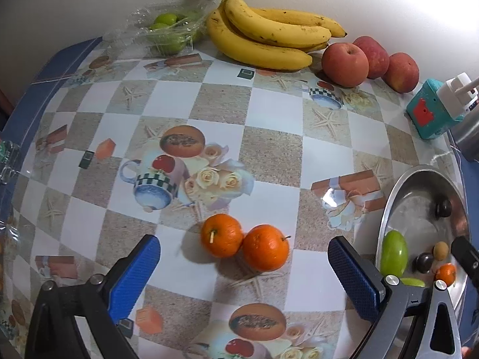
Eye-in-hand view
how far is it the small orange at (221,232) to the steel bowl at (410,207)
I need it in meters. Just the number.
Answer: 0.237
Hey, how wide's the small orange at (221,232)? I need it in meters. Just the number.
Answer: 0.034
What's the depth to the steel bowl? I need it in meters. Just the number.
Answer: 0.194
